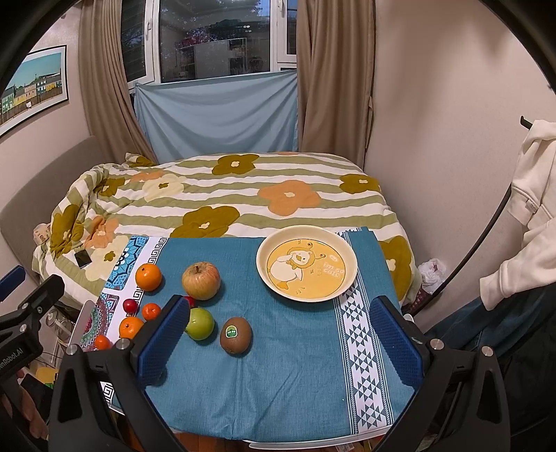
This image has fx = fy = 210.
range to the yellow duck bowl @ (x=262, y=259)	17.1 inches
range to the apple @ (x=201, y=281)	13.6 inches
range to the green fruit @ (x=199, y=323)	11.8 inches
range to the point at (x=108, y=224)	34.1 inches
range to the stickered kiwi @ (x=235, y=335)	11.7 inches
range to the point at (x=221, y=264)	17.8 inches
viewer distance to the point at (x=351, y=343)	12.5 inches
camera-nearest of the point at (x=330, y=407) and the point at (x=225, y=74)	the point at (x=330, y=407)
